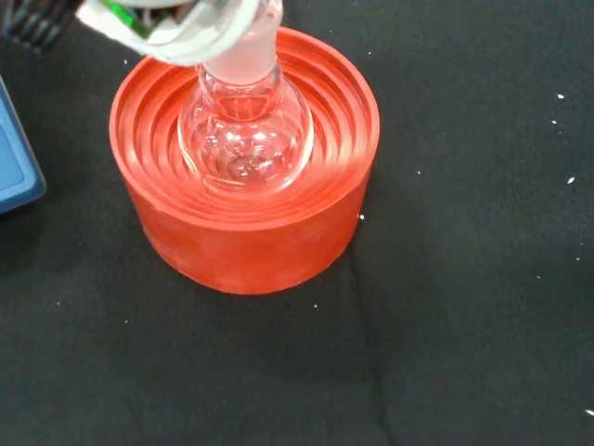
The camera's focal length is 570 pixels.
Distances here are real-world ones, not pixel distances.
Prompt: How far is it from pixel [326, 345] over to pixel [533, 124]?
Response: 0.148 meters

Prompt: Estimate how far pixel [329, 98] lies from pixel [418, 410] in the physical scene.
Response: 0.119 meters

Prompt: Estimate the camera's range to pixel [99, 80].
Response: 0.266 meters

Prompt: How far from the camera would you say pixel [326, 345] is?
Response: 0.211 meters

Prompt: Could you check which is nearer to the camera, pixel [108, 69] or pixel [418, 410]?
Response: pixel [418, 410]

Prompt: Which one is more distant from the lens: pixel [329, 98] or pixel [533, 124]?
Response: pixel [533, 124]

Prompt: Pixel [156, 287] — depth?
Response: 0.218 meters

